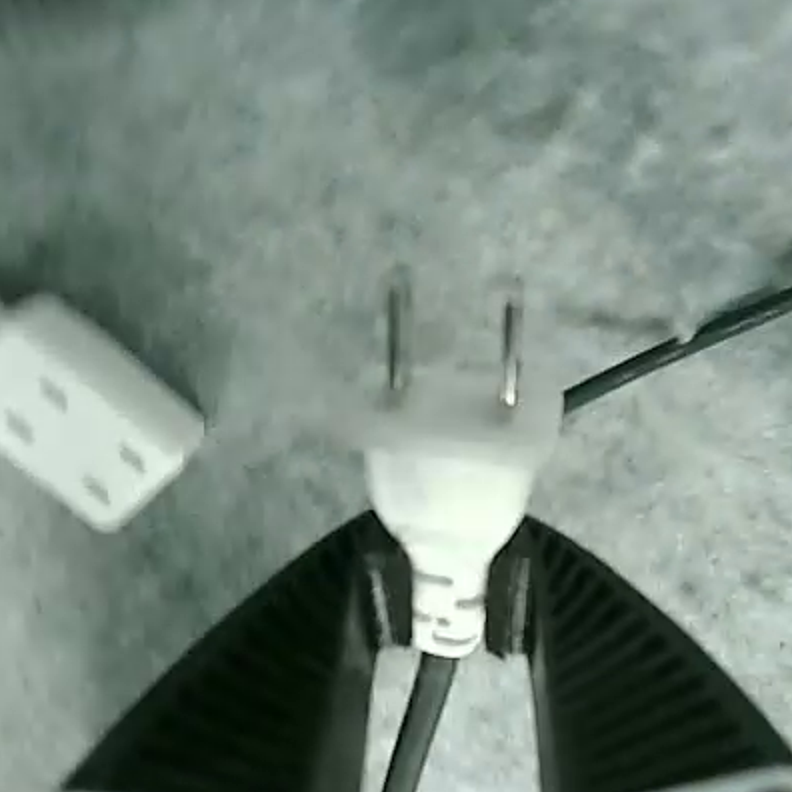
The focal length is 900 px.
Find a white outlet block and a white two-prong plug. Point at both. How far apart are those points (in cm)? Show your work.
White outlet block: at (67, 409), depth ≈ 19.9 cm
White two-prong plug: at (453, 469), depth ≈ 10.5 cm
Gap in the image plane ≈ 9.1 cm
Depth gap = 19.9 - 10.5 = 9.4 cm
Straight-line distance = sqrt(gap in the image plane^2 + depth gap^2) = sqrt(9.1^2 + 9.4^2) = 13.1 cm
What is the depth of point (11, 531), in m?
0.23
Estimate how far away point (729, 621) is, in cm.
24.7
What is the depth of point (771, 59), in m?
0.19
